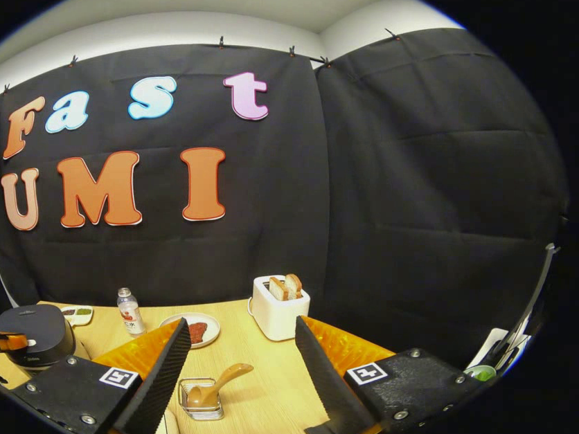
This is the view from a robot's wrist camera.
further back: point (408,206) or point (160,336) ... point (408,206)
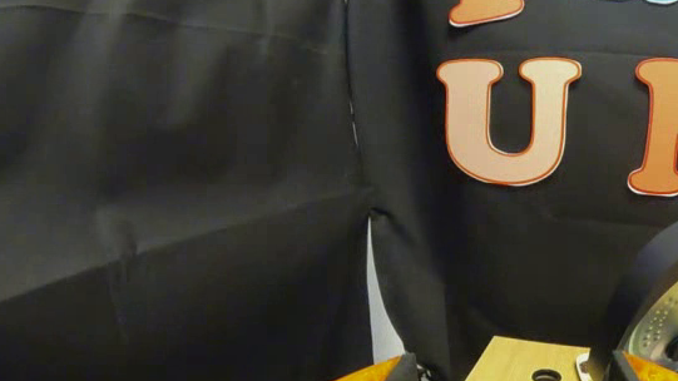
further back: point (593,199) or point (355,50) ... point (355,50)
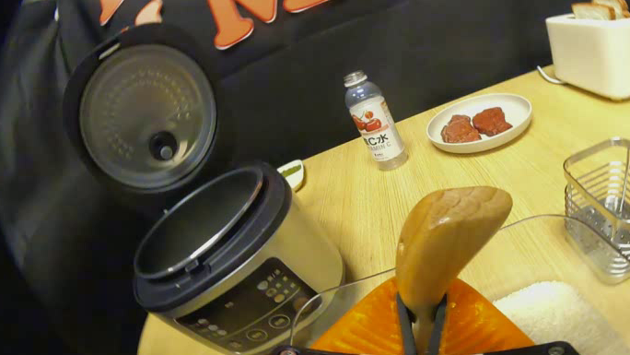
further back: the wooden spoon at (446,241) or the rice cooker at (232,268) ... the rice cooker
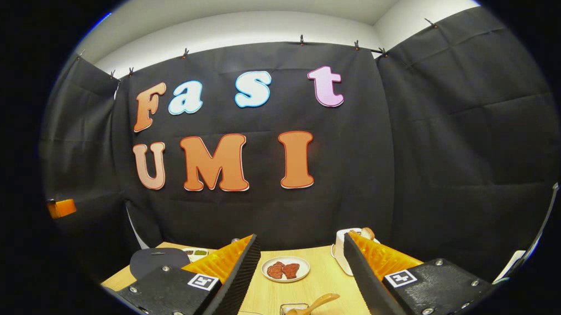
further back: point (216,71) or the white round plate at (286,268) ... point (216,71)
